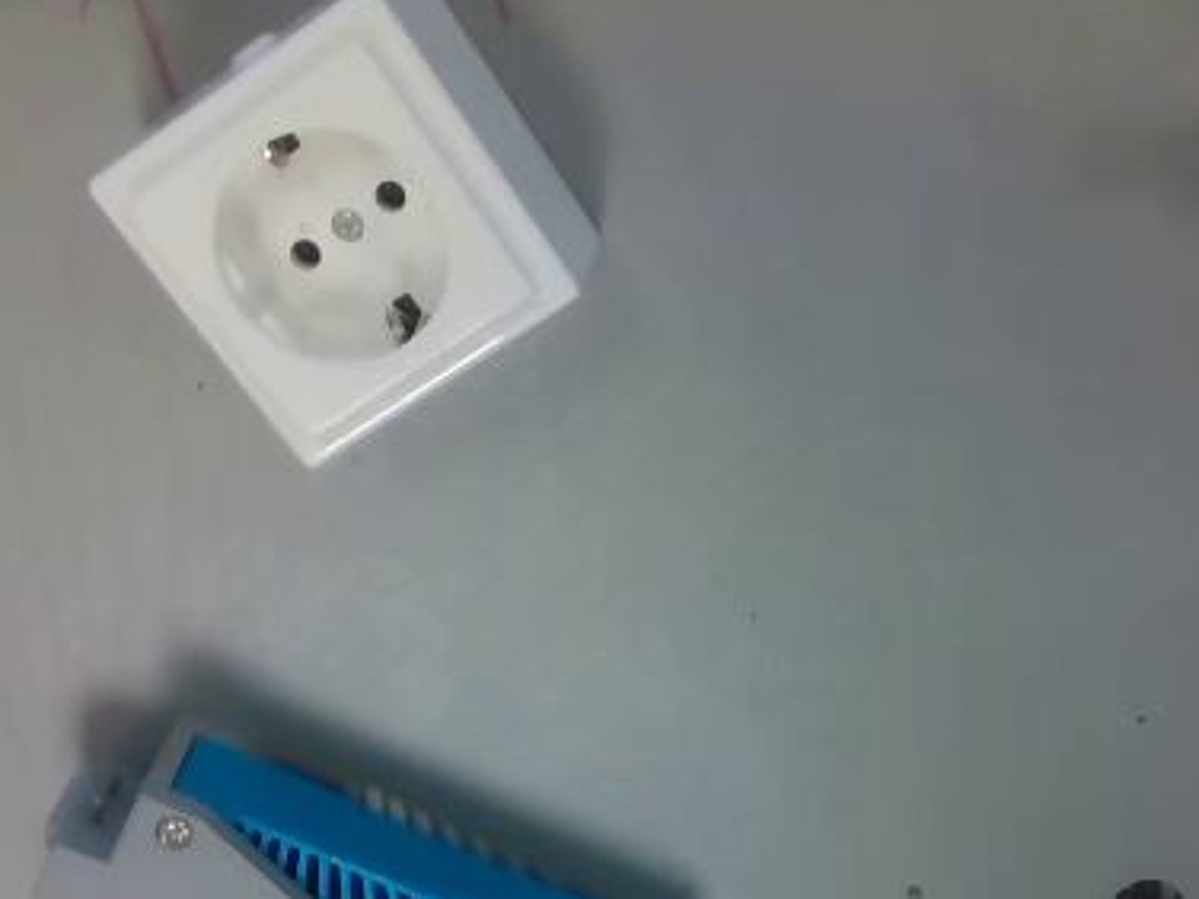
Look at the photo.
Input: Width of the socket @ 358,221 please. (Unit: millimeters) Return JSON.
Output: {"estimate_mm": 70}
